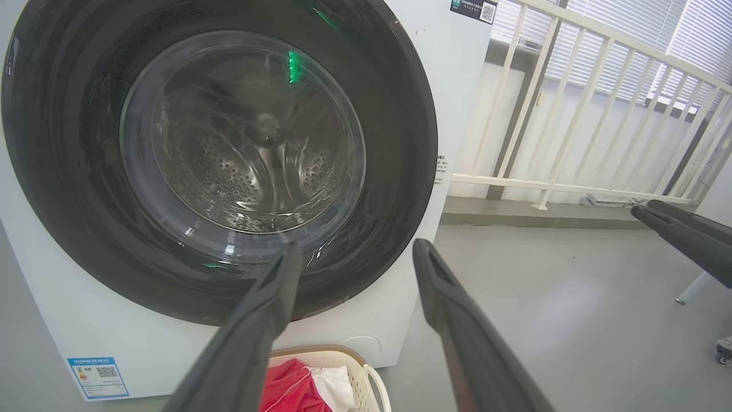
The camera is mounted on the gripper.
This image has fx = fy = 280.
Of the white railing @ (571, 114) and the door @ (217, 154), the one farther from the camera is the white railing.
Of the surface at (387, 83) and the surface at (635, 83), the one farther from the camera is the surface at (635, 83).
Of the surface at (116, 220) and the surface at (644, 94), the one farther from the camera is the surface at (644, 94).
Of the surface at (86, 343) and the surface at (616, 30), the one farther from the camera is the surface at (616, 30).
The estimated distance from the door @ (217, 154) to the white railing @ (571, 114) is 190.4 cm.
